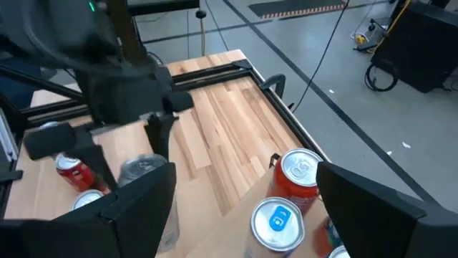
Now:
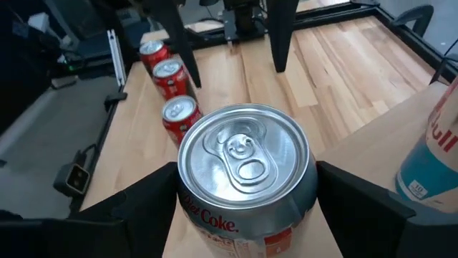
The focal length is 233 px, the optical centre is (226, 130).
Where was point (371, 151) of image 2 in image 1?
[233, 231]
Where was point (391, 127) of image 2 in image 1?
[246, 208]
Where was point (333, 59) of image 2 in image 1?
[221, 118]
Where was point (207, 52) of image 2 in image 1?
hidden
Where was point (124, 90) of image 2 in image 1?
[18, 167]
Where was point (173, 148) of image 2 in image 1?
hidden
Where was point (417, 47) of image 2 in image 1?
[277, 107]
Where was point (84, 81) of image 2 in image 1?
out of view
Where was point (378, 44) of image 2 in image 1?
[253, 103]
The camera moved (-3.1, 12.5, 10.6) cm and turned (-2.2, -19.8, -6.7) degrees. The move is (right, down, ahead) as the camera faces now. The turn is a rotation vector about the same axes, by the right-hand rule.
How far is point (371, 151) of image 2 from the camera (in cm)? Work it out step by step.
Same point in image 1: (233, 231)
Lens distortion: small
Without the rotation = (233, 231) rotated by (2.2, 19.8, 6.7) degrees = (304, 232)
Parallax in y = 232 - 151 = 81 px
Pixels from centre = 232 - 130 = 102 px
Depth = (focal length * move down - pixels from centre * move ahead) / parallax = (233 * 12.5 - 102 * 10.6) / 81 = (2912.5 - 1081.2) / 81 = 1831.3 / 81 = 22.6 cm
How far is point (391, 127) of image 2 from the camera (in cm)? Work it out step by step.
Same point in image 1: (246, 208)
Lens distortion: small
Without the rotation = (246, 208) rotated by (2.2, 19.8, 6.7) degrees = (322, 211)
Parallax in y = 211 - 127 = 84 px
Pixels from centre = 211 - 130 = 81 px
Depth = (focal length * move down - pixels from centre * move ahead) / parallax = (233 * 12.5 - 81 * 10.6) / 84 = (2912.5 - 858.6) / 84 = 2053.9 / 84 = 24.5 cm
